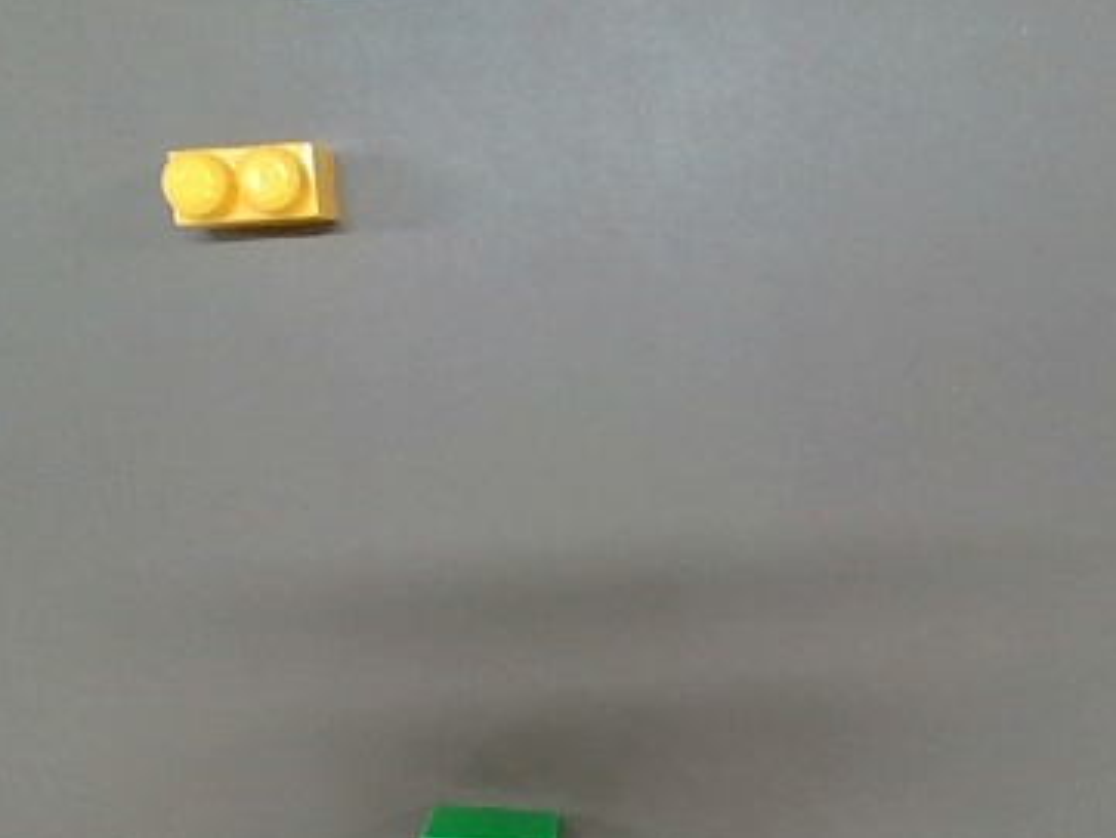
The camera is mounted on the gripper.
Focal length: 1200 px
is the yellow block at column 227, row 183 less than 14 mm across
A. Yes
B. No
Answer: B. No
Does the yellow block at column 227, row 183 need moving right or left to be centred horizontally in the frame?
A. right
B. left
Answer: A. right
